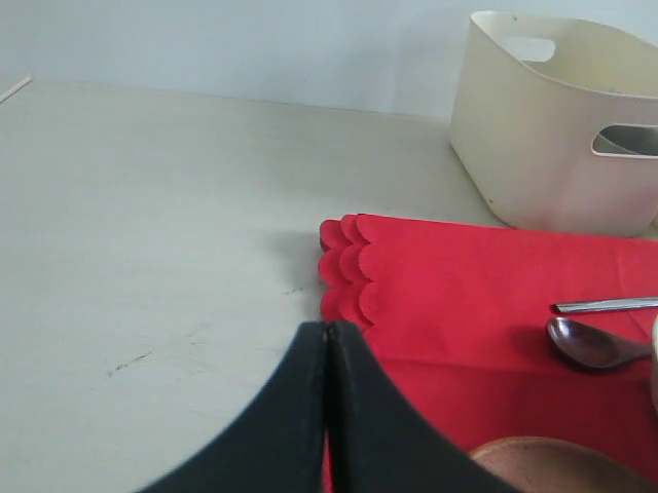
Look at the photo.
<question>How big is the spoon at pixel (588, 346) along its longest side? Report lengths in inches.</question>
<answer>2.4 inches</answer>
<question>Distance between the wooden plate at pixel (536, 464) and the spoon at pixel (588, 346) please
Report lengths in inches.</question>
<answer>4.2 inches</answer>
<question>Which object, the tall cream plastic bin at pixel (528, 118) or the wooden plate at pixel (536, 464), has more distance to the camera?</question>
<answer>The tall cream plastic bin</answer>
